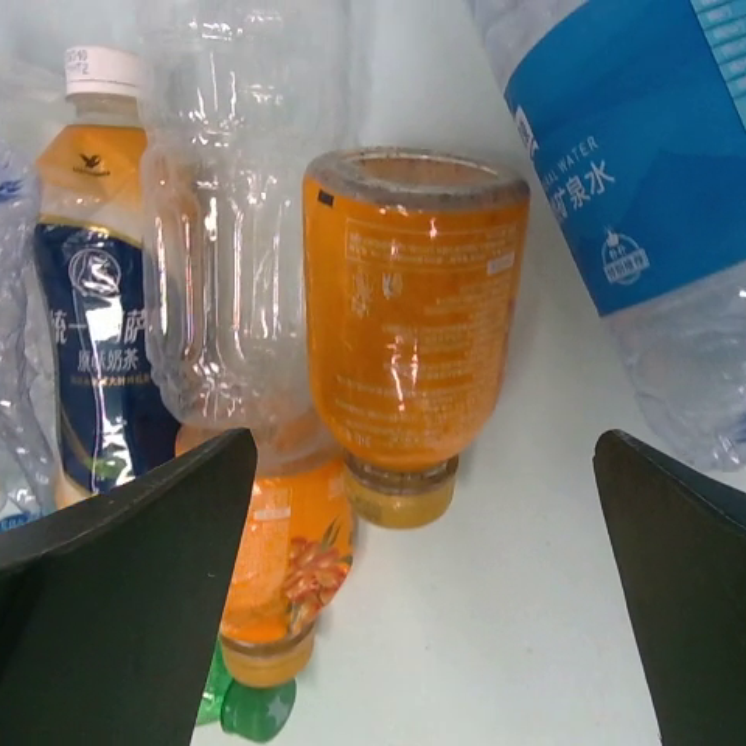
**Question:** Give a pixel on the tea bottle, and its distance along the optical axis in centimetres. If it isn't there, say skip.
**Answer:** (95, 297), 22 cm

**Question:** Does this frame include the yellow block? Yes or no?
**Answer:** no

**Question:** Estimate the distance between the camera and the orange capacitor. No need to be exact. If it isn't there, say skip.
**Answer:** skip

